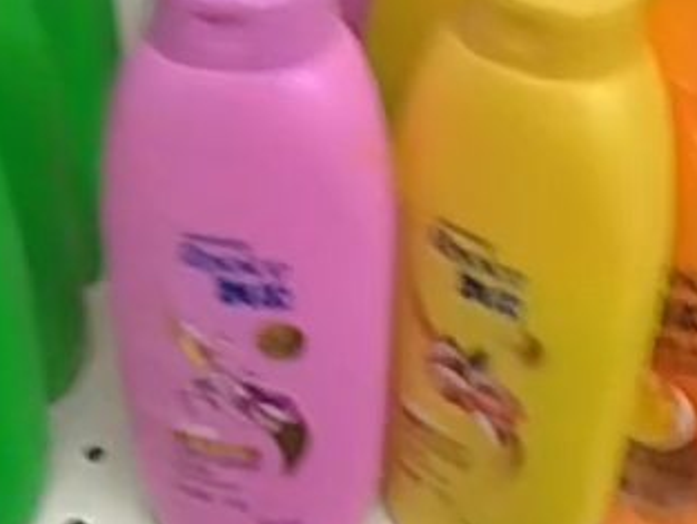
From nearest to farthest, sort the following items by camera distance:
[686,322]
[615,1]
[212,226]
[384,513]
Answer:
1. [615,1]
2. [212,226]
3. [686,322]
4. [384,513]

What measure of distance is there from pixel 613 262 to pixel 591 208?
0.01 metres

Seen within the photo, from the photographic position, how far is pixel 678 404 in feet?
1.04

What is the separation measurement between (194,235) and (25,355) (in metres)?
0.07

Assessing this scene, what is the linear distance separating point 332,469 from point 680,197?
10.6 centimetres

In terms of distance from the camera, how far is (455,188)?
276 millimetres

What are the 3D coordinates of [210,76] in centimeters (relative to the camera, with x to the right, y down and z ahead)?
(-2.5, -3.4, 25.2)

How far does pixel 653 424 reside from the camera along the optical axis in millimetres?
321

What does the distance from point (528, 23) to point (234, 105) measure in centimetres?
5.6

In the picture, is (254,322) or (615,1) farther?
(254,322)

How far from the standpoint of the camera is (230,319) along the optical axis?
0.944 feet

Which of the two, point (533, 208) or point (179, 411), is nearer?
point (533, 208)

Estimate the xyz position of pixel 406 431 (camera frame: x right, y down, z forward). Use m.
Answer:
(0.014, 0.041, 0.330)

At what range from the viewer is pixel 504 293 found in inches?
11.09

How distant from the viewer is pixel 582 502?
1.077 feet

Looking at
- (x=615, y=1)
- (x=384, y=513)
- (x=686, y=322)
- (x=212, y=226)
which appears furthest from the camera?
(x=384, y=513)

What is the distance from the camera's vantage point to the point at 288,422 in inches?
12.18

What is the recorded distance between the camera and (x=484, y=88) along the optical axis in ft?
0.85

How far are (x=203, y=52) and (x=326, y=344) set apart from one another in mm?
75

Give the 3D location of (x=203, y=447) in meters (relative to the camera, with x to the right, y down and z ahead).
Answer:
(-0.033, 0.043, 0.318)

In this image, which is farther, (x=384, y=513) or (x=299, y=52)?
(x=384, y=513)

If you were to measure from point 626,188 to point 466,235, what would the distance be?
0.03 m

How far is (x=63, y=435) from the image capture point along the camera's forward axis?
0.38 metres
